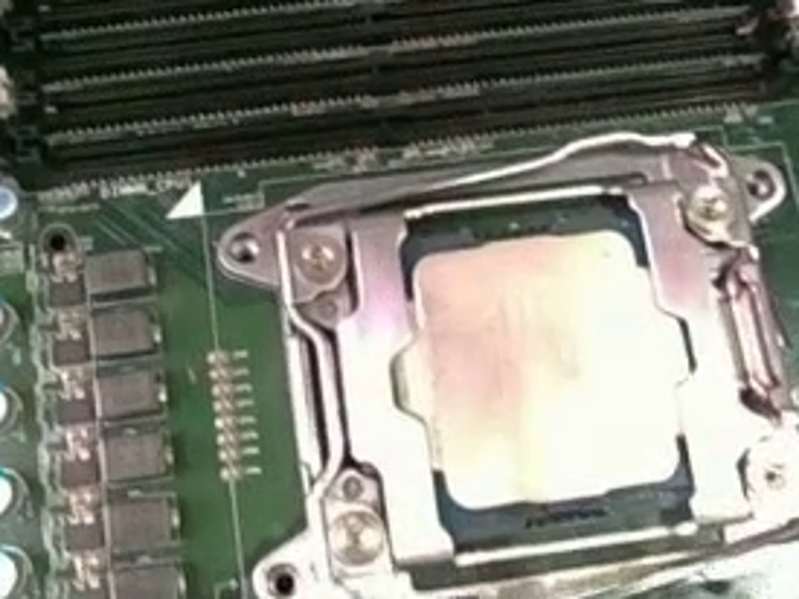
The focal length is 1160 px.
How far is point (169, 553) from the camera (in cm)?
18.5
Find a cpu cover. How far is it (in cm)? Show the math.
Location: (344, 367)
Edge pixels: (294, 422), (781, 335)
Apparent size = sqrt((781 - 294)**2 + (422 - 335)**2) = 495 px
Real size ~ 8.4 cm
Distance = focal length * real size / apparent size = 1160 * 8.4 / 495 = 19.7 cm
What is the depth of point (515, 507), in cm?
18.7
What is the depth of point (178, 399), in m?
0.20
